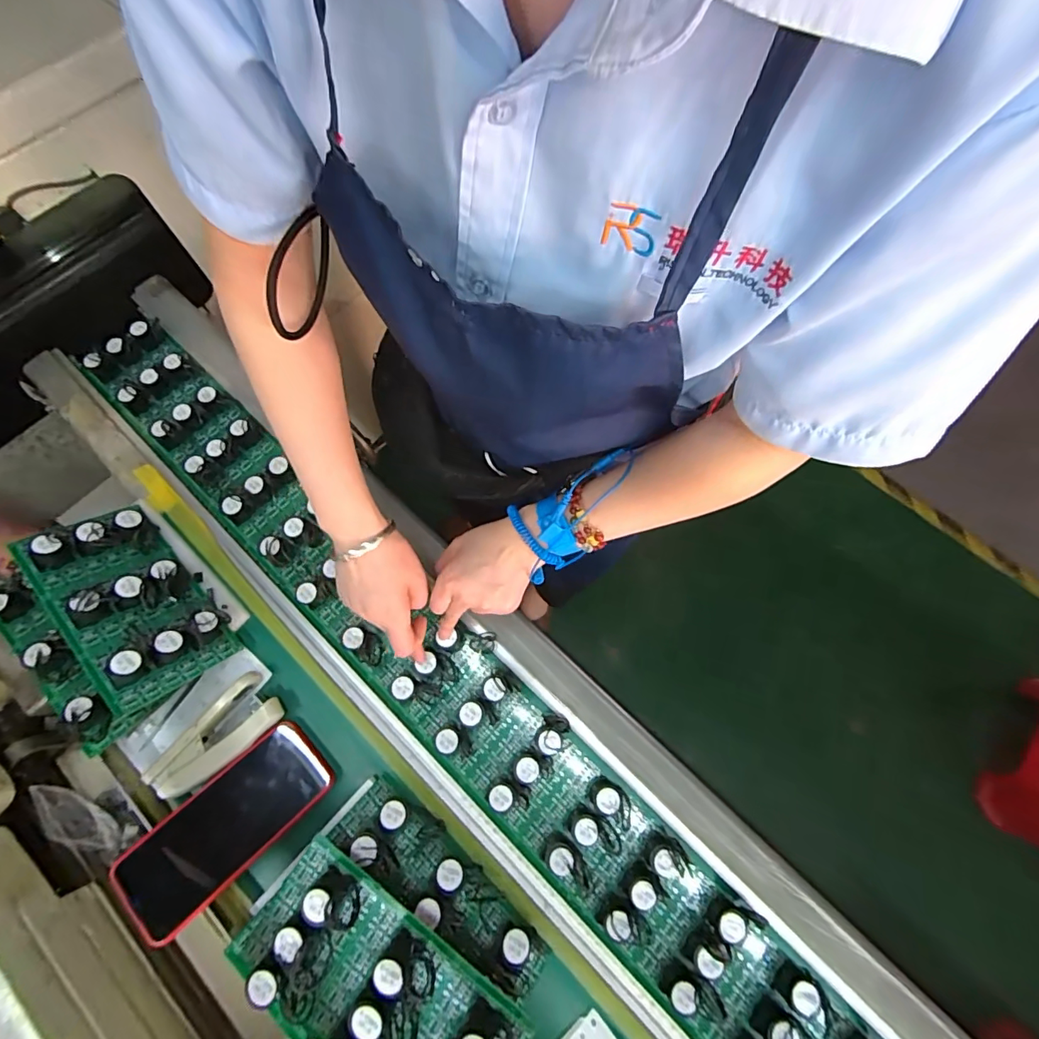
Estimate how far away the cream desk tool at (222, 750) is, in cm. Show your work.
Edge pixels: (149, 787), (264, 678)
Physical size parallel to the image plane ≈ 14.6 cm
Size in the image = √((264 − 149)² + (787 − 678)²) = 158 px
Focal length ≈ 490 px
Depth = focal length × physical size / size in the image = 490 × 14.6 / 158 = 45.3 cm
